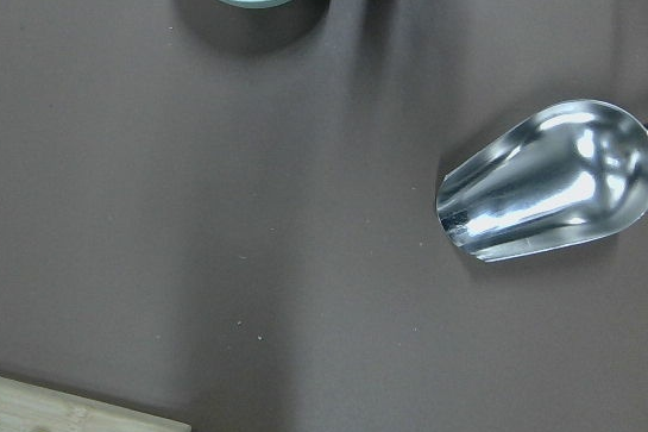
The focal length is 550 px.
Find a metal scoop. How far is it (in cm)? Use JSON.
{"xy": [561, 181], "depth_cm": 39.3}
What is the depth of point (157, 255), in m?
0.437
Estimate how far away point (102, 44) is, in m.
0.468
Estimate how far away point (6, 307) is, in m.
0.441
